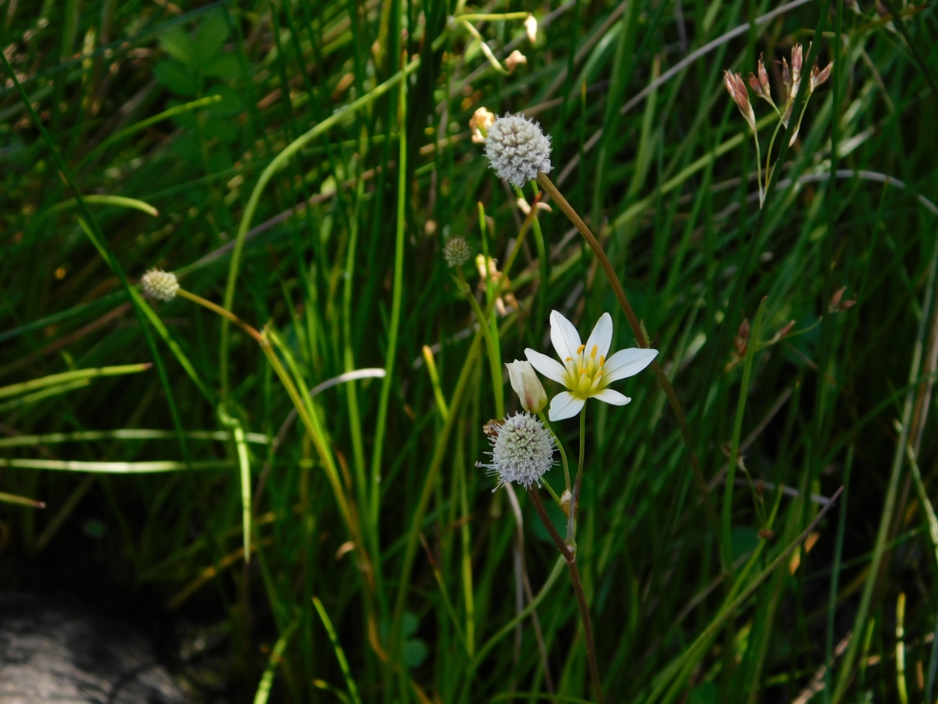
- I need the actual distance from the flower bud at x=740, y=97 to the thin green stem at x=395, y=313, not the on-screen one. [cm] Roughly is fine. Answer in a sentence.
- Measured in 3D, the distance from the flower bud at x=740, y=97 to the thin green stem at x=395, y=313 is 9 cm.
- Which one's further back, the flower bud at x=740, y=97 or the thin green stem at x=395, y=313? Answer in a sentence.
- Of the flower bud at x=740, y=97 and the thin green stem at x=395, y=313, the one with the larger depth is the thin green stem.
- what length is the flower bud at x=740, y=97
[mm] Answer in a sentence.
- From one end to the other, the flower bud at x=740, y=97 is roughly 12 mm.
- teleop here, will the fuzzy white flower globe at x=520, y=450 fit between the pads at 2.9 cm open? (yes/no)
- yes
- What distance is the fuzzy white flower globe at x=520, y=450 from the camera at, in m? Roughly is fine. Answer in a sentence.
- The depth of the fuzzy white flower globe at x=520, y=450 is 0.16 m.
